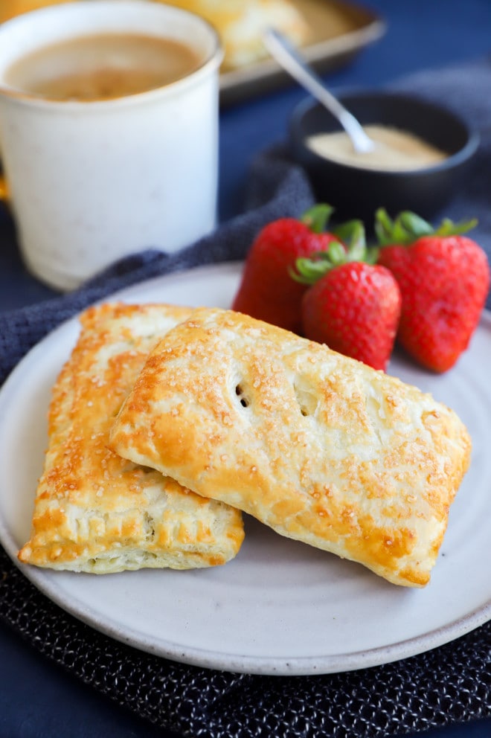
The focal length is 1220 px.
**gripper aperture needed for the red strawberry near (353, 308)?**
approximately 3.6 centimeters

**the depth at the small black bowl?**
approximately 51.2 centimeters

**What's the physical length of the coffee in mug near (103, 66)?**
approximately 8.1 centimeters

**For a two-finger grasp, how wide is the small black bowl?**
approximately 7.8 centimeters

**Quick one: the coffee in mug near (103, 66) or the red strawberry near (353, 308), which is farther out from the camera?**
the coffee in mug

